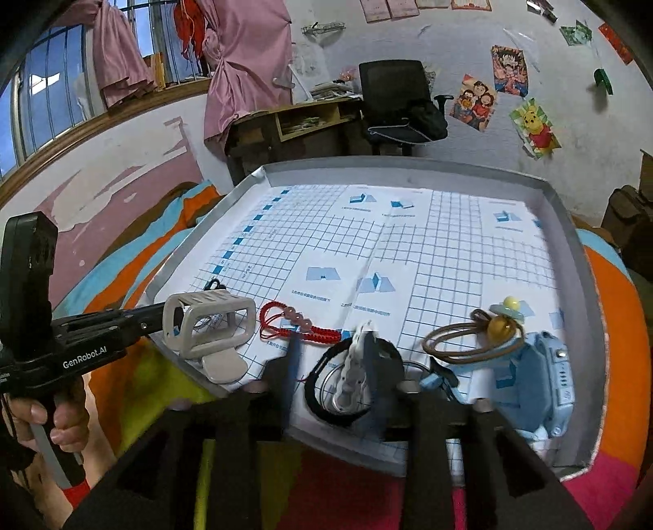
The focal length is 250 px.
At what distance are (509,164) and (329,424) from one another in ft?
6.466

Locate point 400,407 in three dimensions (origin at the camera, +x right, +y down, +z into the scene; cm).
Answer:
(2.2, 4.0, 6.6)

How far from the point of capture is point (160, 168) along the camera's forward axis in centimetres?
82.2

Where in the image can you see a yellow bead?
[500, 330]

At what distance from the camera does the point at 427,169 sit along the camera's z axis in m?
0.227

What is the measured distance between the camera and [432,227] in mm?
198

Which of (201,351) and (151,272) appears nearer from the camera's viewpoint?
(201,351)

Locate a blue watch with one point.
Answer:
(543, 374)

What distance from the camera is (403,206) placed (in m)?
0.225

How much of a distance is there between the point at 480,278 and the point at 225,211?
0.857ft

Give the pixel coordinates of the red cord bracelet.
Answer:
(302, 328)

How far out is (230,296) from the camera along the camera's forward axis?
153 mm

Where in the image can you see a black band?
[322,391]

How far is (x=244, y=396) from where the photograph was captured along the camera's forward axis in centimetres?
6.7

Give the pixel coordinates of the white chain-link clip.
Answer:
[352,374]

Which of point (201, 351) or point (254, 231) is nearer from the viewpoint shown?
point (201, 351)

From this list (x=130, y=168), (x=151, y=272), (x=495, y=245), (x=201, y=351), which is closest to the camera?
(x=201, y=351)

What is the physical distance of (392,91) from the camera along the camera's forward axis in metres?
1.252

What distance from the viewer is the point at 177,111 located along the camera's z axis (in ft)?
2.593

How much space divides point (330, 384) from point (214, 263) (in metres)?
0.171

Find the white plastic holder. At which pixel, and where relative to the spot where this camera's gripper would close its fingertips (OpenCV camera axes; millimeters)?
(208, 326), offset (-83, -2, 24)

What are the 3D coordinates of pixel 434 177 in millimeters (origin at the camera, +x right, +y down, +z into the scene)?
(108, -100, 228)

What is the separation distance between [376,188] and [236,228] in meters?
0.160
